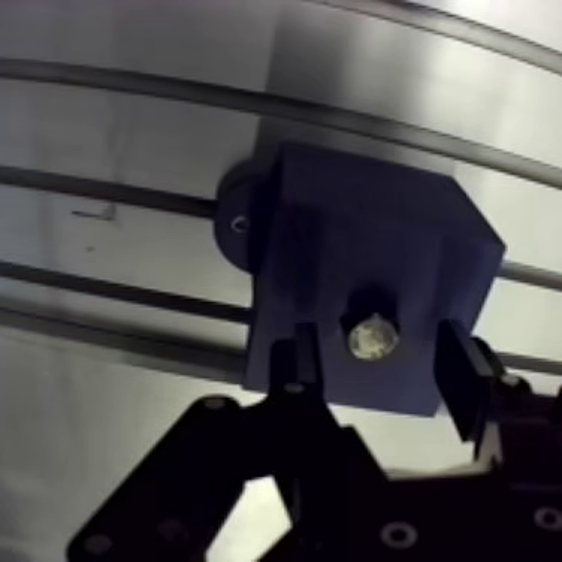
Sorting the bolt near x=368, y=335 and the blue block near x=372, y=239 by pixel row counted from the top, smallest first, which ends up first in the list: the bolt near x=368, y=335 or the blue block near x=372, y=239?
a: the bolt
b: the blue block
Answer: b
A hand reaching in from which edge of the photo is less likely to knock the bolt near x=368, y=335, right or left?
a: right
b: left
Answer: b
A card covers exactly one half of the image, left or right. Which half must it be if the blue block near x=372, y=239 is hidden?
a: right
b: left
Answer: a
